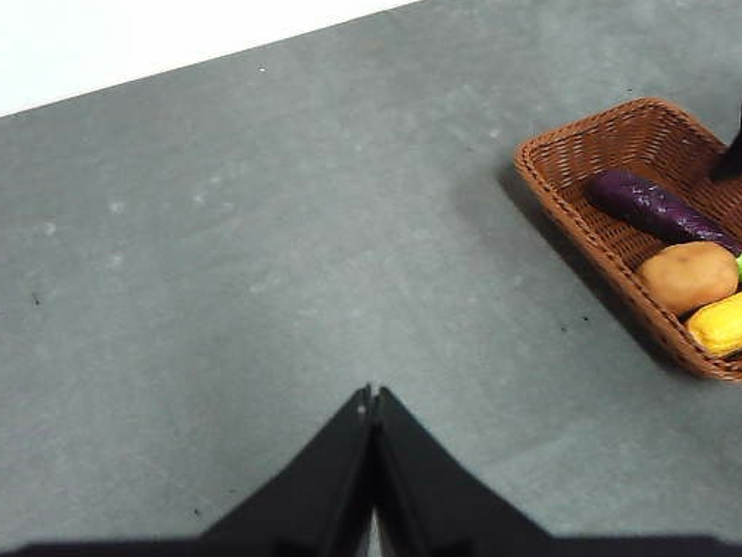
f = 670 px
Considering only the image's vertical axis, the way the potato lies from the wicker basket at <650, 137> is down.
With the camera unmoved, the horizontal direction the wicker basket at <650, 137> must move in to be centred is left.
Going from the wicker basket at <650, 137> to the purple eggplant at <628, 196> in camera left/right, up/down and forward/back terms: 1.8 in left, 2.7 in down and 2.4 in back.
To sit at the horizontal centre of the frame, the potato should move left.
